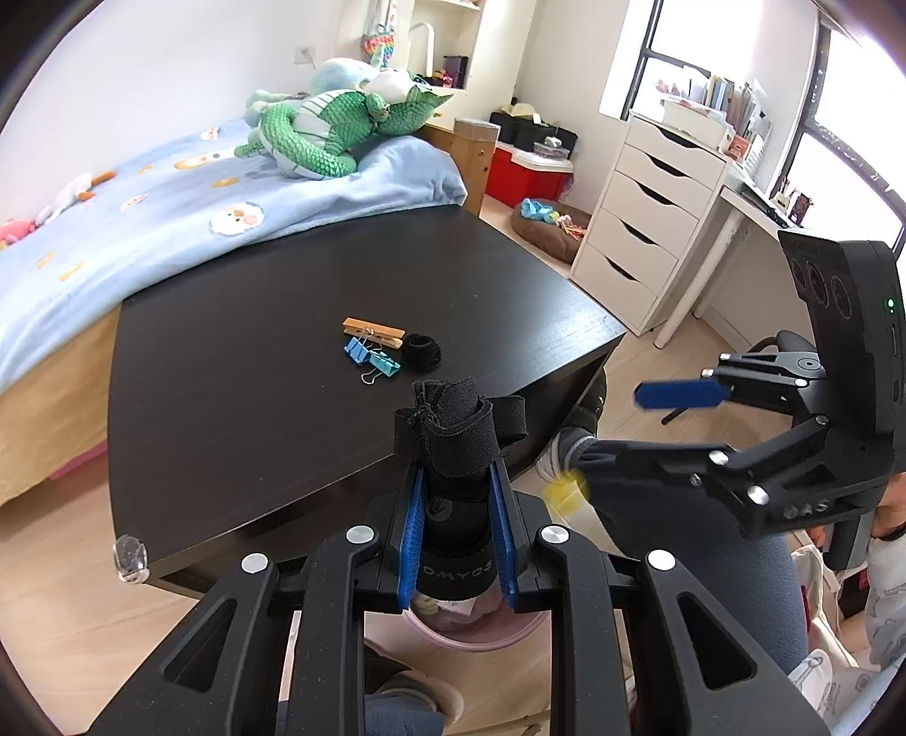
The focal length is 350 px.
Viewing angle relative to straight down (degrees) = 43°
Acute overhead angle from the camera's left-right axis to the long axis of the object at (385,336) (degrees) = 13°
